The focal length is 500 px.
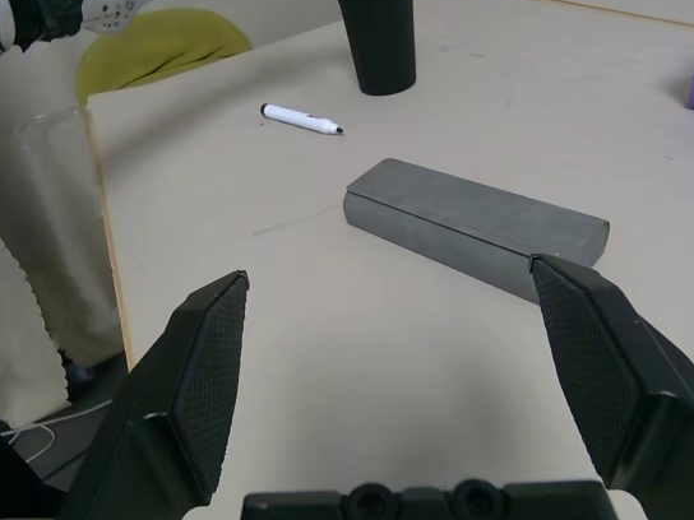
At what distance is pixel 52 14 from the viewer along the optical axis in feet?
1.211

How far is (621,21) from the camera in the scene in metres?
0.552

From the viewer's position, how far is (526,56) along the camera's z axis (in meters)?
0.524

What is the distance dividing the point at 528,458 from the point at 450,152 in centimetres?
26.2

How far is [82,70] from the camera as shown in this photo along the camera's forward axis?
917 millimetres

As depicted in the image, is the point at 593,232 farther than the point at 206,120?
No

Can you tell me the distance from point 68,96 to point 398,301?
959 millimetres

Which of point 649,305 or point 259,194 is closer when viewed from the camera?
point 649,305

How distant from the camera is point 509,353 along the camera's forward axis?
0.248m

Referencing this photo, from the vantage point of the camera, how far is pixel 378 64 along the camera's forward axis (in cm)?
49.5

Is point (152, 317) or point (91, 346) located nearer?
point (152, 317)

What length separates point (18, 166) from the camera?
1004mm

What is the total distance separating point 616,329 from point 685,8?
63.5cm

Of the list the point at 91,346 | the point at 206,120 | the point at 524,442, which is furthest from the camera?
the point at 91,346

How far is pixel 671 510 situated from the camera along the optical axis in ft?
0.255

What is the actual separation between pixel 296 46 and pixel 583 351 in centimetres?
69.0

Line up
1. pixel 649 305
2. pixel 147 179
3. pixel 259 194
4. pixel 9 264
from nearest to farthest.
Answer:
pixel 649 305 < pixel 259 194 < pixel 147 179 < pixel 9 264

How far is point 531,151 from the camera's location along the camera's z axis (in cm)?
38.5

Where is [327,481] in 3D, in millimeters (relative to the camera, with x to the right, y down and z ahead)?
(-8, 95, 215)

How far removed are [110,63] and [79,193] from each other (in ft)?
0.978

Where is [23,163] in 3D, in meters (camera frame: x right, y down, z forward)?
(-0.654, -0.195, 1.005)

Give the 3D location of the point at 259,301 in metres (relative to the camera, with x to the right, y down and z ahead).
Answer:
(-0.055, 0.026, 0.315)

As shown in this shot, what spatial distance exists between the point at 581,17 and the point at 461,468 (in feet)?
1.893
